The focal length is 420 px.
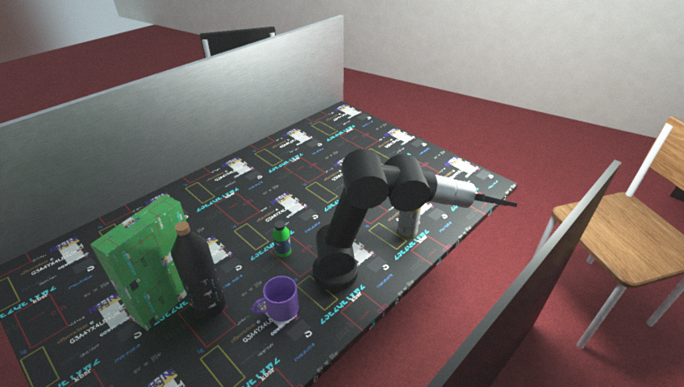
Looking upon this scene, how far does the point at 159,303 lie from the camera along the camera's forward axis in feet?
3.615

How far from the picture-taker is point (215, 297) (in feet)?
3.598

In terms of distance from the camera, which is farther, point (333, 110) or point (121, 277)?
point (333, 110)

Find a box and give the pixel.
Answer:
(144, 260)

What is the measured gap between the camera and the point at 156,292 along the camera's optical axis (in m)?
1.077

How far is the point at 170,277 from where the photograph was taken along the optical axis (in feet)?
3.623

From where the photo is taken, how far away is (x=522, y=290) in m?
0.968

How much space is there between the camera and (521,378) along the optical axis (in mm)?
1696

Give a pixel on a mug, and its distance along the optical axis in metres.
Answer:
(279, 293), 1.178 metres

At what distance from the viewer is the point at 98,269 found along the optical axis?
1.256 m

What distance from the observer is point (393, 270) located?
4.124 feet

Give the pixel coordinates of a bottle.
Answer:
[281,239]

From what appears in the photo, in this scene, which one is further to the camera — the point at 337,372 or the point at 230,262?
the point at 337,372

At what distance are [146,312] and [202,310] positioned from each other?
0.449 ft

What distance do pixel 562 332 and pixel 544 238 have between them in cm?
42.4

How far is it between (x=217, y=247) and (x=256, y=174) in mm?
387

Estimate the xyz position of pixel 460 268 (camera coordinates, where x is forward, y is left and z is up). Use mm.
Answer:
(2130, -609, -386)

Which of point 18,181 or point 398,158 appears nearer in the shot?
point 398,158

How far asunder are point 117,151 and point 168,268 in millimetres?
525

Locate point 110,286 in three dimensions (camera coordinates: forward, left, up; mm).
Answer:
(1209, 674, -271)
